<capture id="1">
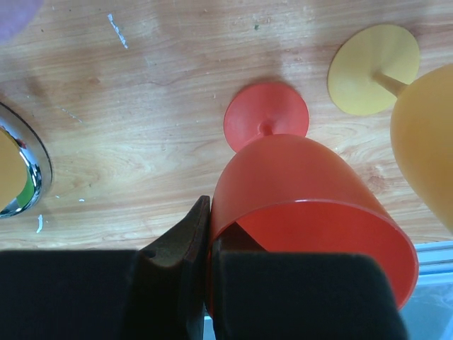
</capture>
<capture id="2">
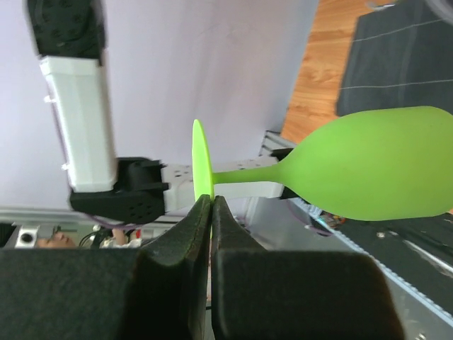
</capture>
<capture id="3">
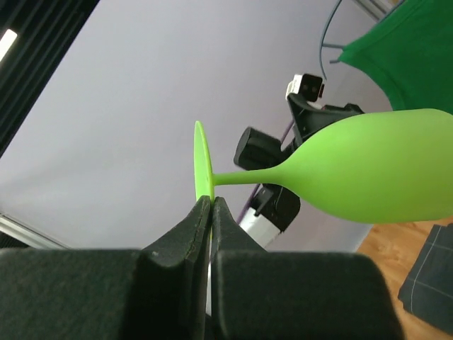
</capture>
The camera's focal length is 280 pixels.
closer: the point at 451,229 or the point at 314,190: The point at 314,190
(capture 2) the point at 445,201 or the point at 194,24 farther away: The point at 194,24
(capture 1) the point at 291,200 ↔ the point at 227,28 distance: 7 inches
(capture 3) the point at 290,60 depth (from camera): 30 inches
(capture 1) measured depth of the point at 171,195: 12 inches
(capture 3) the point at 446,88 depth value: 20 inches
